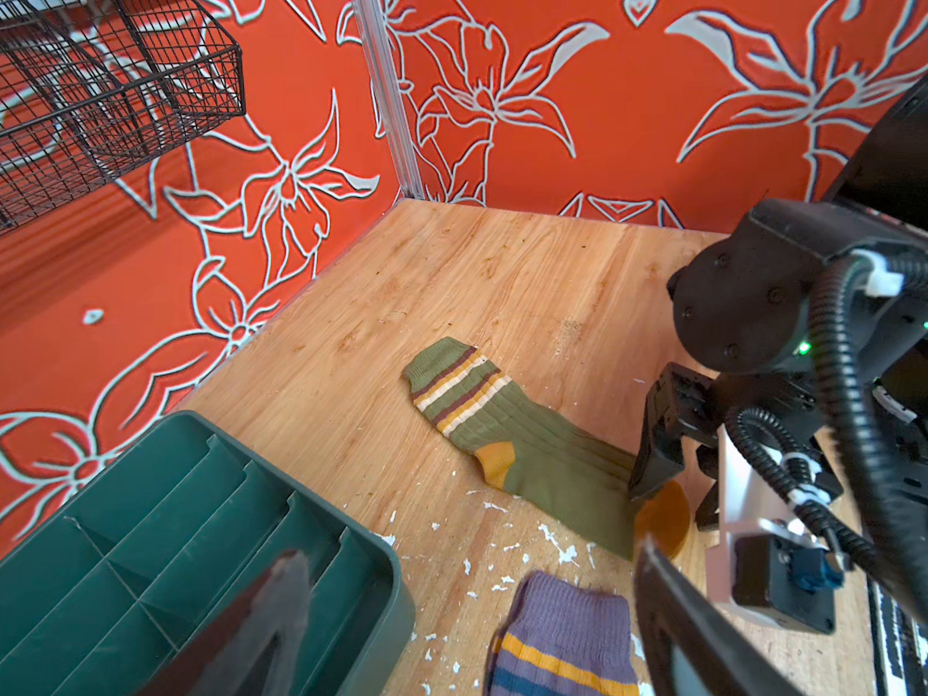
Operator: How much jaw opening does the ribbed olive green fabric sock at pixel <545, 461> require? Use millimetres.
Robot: 93 millimetres
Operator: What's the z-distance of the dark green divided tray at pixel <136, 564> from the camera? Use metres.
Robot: 0.335 metres
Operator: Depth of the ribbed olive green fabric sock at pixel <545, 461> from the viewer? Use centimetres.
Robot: 37.8 centimetres
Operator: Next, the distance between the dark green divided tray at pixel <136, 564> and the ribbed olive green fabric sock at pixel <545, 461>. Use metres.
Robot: 0.364 metres
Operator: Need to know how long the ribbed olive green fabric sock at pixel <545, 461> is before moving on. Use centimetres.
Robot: 28.5 centimetres
